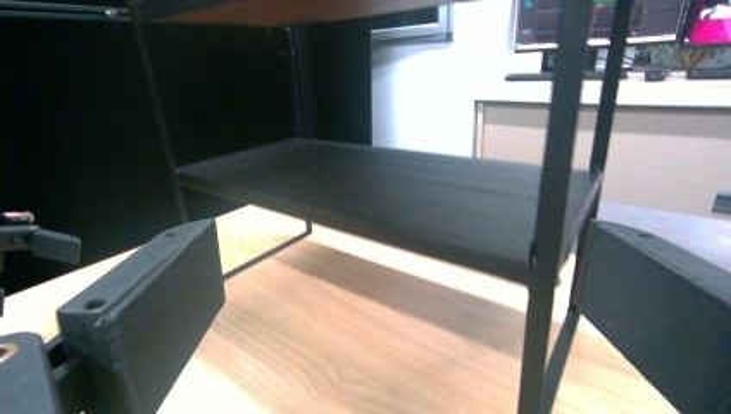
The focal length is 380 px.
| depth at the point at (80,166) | 107.8 cm |
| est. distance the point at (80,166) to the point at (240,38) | 71.1 cm |
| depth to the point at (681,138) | 119.6 cm |
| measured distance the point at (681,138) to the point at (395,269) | 128.7 cm |
